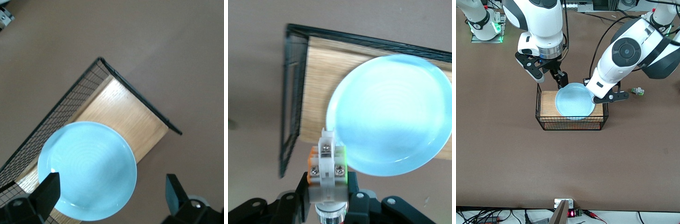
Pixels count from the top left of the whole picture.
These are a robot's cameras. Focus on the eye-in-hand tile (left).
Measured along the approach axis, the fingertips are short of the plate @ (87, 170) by 16.8 centimetres.
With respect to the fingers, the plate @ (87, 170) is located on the left.
